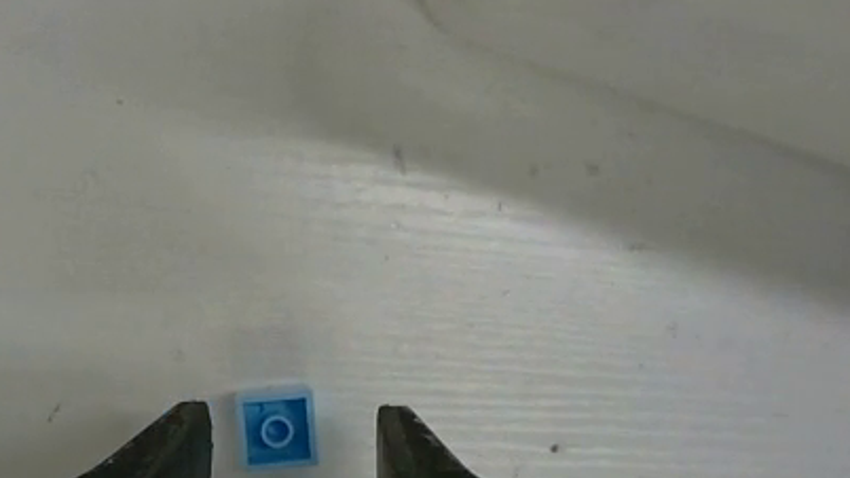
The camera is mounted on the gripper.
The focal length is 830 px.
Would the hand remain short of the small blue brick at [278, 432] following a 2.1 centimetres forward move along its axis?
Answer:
No.
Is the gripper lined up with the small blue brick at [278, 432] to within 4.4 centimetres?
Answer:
Yes.
